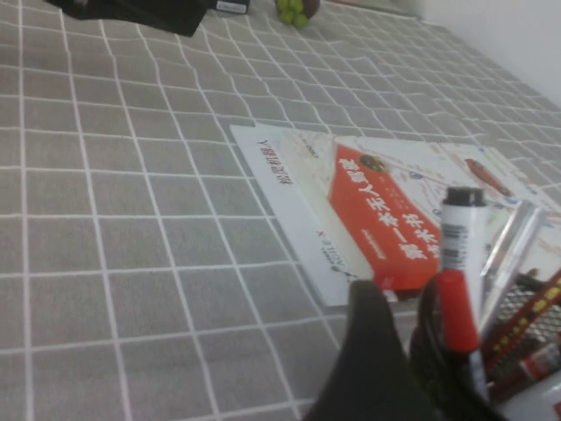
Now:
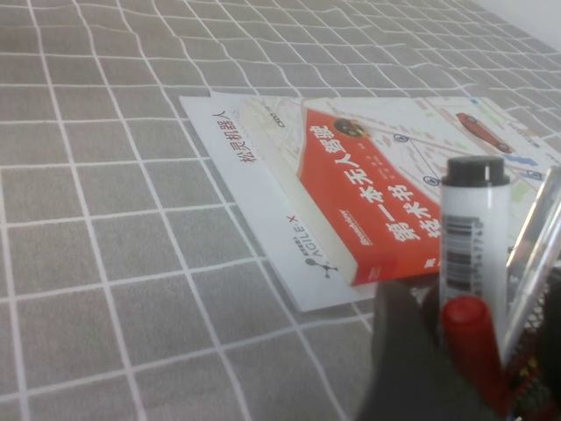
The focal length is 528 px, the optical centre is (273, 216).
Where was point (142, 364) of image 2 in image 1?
[203, 330]
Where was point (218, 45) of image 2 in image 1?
[262, 83]
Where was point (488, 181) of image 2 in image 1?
[472, 203]
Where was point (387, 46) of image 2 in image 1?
[409, 94]
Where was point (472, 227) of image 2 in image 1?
[460, 232]
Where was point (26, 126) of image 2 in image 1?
[108, 139]
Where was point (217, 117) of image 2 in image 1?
[261, 144]
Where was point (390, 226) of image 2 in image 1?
[402, 246]
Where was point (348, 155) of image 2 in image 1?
[370, 186]
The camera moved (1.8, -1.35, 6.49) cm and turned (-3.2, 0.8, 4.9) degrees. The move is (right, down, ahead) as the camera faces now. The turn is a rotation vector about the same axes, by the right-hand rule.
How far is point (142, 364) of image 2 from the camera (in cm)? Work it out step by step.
Match in image 1: (203, 330)
Lens distortion: small
Without the rotation = (203, 330) rotated by (3.2, -0.8, -4.9) degrees = (205, 305)
Parallax in x = 205 − 142 = 63 px
Pixels from centre = 205 − 273 = -68 px
Depth = (focal length × move right − pixels from centre × move ahead) ÷ parallax = (528 × 1.8 − (-68) × 6.49) ÷ 63 = (950.4 − (-441.32)) ÷ 63 = 1391.72 ÷ 63 = 22.1 cm
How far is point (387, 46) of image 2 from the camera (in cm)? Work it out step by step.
Match in image 1: (409, 94)
Lens distortion: small
Without the rotation = (409, 94) rotated by (3.2, -0.8, -4.9) degrees = (391, 52)
Parallax in y = 52 − 46 = 6 px, too small to triangulate
Estimated depth ≈ 61.0 cm
